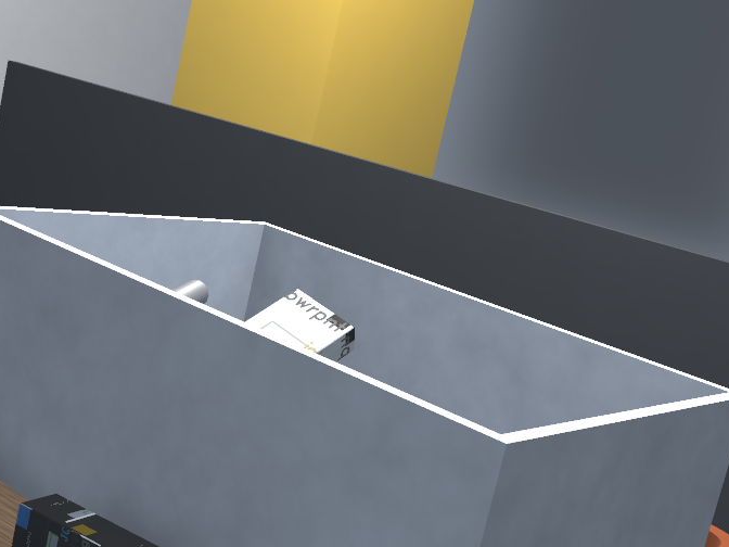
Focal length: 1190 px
What's the distance from my viewpoint to the spot at [193, 434]? Answer: Roughly 0.892 meters.
Any idea how far the spot at [496, 487] is from the spot at [699, 500]? Answer: Roughly 0.358 meters.
From the camera, how far is the spot at [699, 500]? Answer: Roughly 1.016 meters.
How far is the spot at [496, 487] from me, looking through this camera? Answer: Roughly 0.729 meters.
Not the pixel distance, the real one: how far is the spot at [242, 126] from the spot at [444, 545]? Answer: Roughly 1.191 meters.
From where this photo was taken, how far away is the spot at [596, 505]? Answer: Roughly 0.852 meters.
From where the camera sits, does the spot at [444, 545] lie nearer than the spot at [242, 126]? Answer: Yes.
what depth is the spot at [660, 480] at Answer: Roughly 0.933 meters.
